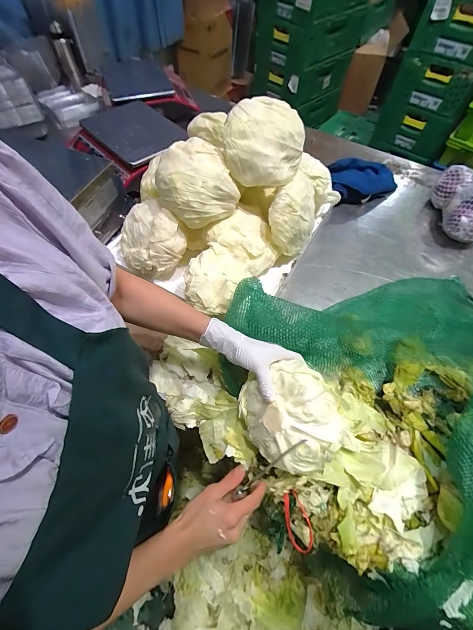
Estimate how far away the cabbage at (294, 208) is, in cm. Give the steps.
Opposite edges: (298, 169), (294, 257)
True size ≈ 19.7 cm
Apparent size = √((298 - 294)² + (257 - 169)²) = 88 px
Focal length ≈ 290 px
Depth = focal length × true size / apparent size = 290 × 19.7 / 88 = 64.9 cm
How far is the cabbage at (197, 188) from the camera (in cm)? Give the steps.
Opposite edges: (173, 144), (213, 223)
True size ≈ 18.1 cm
Apparent size = √((213 - 173)² + (223 - 144)²) = 89 px
Depth = focal length × true size / apparent size = 290 × 18.1 / 89 = 59.0 cm
